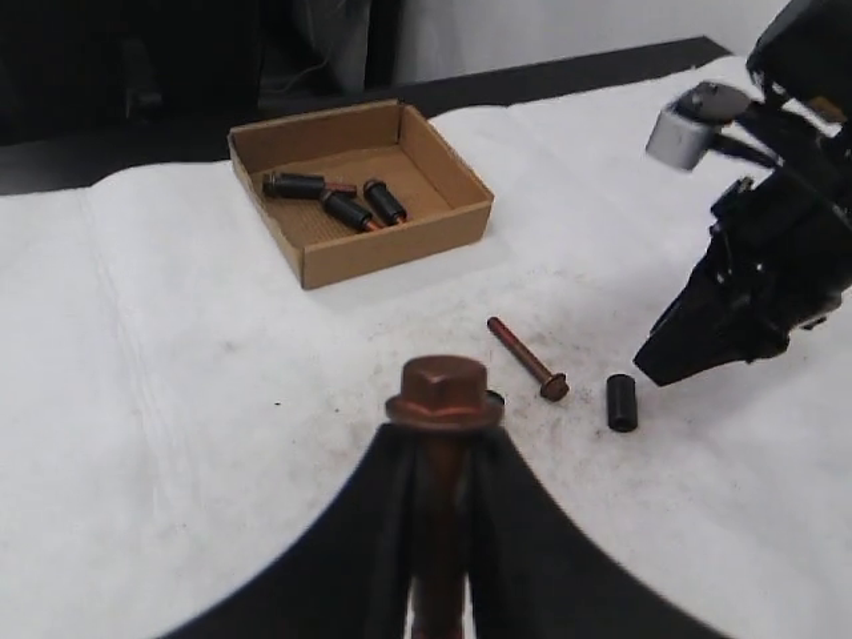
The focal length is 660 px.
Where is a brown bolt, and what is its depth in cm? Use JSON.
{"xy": [554, 385], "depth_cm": 40.9}
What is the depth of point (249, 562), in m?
0.32
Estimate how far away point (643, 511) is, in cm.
37.1
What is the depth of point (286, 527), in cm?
33.7
